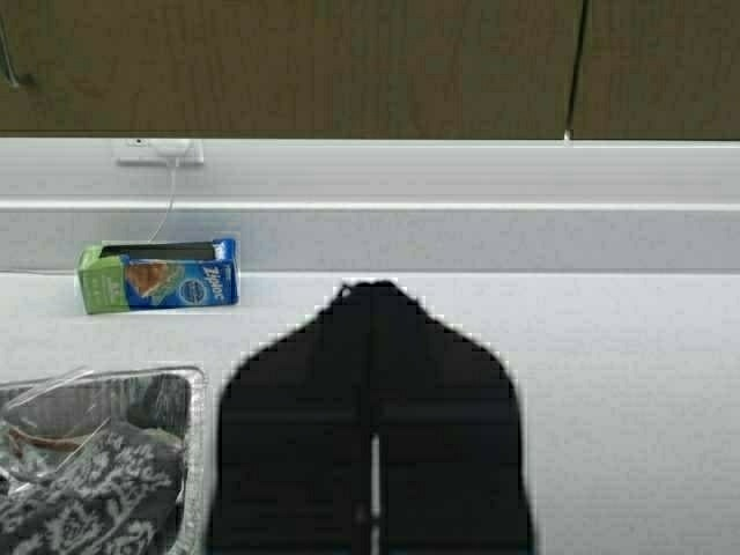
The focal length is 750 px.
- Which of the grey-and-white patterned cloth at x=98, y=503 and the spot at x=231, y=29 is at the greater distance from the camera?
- The grey-and-white patterned cloth at x=98, y=503 is the more distant one.
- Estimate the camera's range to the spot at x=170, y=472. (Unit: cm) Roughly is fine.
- That's 62 centimeters.
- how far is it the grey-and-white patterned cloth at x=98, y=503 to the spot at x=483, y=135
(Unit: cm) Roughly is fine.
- Best guess: 42 centimeters.
